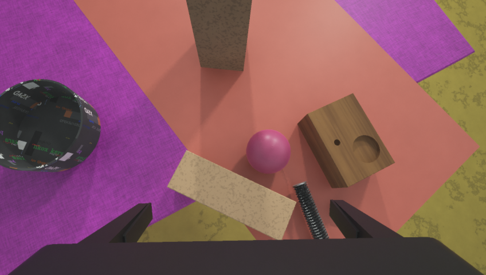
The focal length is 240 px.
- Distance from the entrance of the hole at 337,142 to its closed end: 0.6 cm
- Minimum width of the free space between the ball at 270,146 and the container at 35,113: 19.8 cm
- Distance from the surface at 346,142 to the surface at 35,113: 41.6 cm
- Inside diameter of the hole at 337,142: 0.8 cm
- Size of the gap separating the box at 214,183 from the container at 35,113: 12.0 cm
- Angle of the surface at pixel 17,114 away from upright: 3 degrees
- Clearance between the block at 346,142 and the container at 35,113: 27.3 cm
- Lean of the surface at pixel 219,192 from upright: 90 degrees
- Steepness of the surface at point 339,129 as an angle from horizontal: 0 degrees
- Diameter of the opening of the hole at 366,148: 3.5 cm
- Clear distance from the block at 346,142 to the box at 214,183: 6.3 cm
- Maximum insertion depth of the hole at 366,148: 0.5 cm
